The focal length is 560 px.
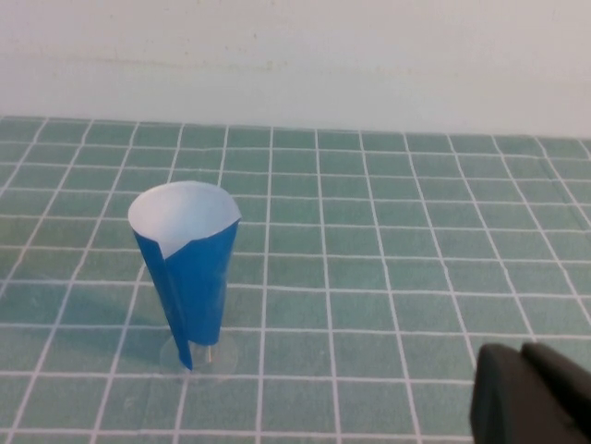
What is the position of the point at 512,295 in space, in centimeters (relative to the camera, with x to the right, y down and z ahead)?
(16.1, 4.8, 40.3)

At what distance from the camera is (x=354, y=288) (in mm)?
399

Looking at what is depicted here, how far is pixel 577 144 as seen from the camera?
563mm

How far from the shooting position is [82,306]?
372 millimetres

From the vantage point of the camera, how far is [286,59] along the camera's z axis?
515mm

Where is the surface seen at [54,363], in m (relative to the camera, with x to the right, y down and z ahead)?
(-0.140, 0.081, 0.338)

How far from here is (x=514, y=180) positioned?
510mm

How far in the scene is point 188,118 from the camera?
55.3 centimetres

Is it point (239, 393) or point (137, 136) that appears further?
point (137, 136)

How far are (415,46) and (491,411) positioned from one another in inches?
18.12

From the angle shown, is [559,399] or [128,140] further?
[128,140]

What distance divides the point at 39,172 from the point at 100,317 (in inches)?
7.05

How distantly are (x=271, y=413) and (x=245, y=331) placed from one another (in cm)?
6.1

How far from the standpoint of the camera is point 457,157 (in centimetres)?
53.3

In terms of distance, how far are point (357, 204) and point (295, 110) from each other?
0.440 feet

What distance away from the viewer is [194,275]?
281mm

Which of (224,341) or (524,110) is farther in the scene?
(524,110)

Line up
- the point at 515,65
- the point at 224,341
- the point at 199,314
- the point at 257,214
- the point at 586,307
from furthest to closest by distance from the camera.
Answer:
the point at 515,65 > the point at 257,214 > the point at 586,307 > the point at 224,341 > the point at 199,314

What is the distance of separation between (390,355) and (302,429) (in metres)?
0.08

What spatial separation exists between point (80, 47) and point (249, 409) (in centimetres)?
36.4

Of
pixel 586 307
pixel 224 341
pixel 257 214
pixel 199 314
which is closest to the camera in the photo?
pixel 199 314

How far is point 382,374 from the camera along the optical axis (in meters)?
0.35

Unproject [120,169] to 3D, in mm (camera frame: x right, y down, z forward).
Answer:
(-146, -52, 489)
